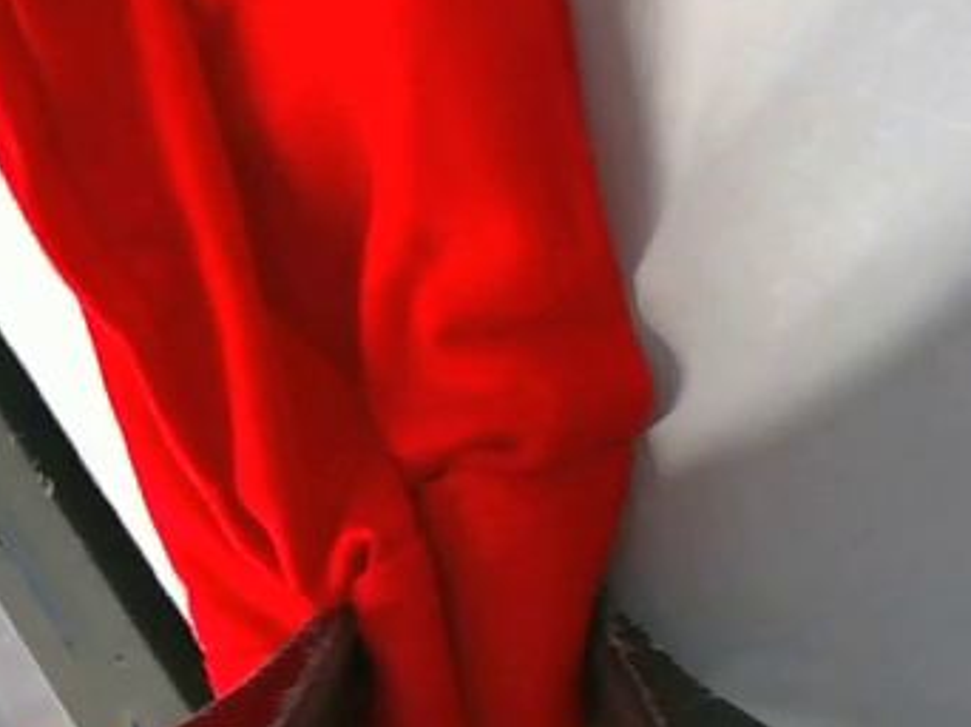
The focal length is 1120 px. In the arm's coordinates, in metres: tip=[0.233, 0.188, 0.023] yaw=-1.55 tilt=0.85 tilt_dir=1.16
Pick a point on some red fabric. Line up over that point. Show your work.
Red fabric: at (265, 29)
Spot straight below the gripper: (539, 577)
Gap right in the image ≈ -0.027 m
Gap up in the image ≈ 0.072 m
Image right, in the arm's axes = (cos(yaw), sin(yaw)) = (cos(-1.55), sin(-1.55)) = (0.021, -1.000)
Image up, in the arm's axes = (-sin(yaw), cos(yaw)) = (1.000, 0.021)
Move = gap right × image right + gap up × image up = -0.027 × (0.021, -1.000) + 0.072 × (1.000, 0.021) = (0.071, 0.029) m
Goal = tip + move = (0.233, 0.188) + (0.071, 0.029) = (0.304, 0.217) m
Distance to move = √(0.071² + 0.029²) = 0.077 m
Lined up before moving (within 0.02 m)? 0.077 ≥ 0.02, so no
